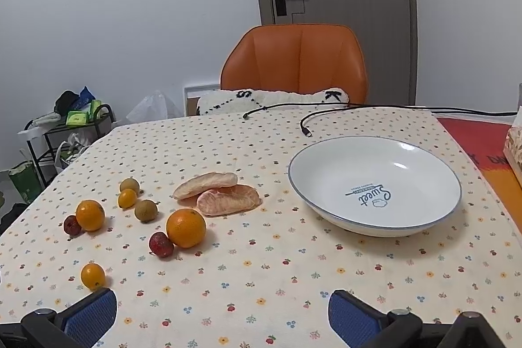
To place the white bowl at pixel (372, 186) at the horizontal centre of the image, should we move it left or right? Left
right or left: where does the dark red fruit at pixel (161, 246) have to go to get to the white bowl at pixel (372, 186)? Right
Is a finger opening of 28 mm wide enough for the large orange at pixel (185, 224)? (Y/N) N
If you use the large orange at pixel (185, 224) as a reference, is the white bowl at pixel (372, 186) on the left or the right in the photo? Right
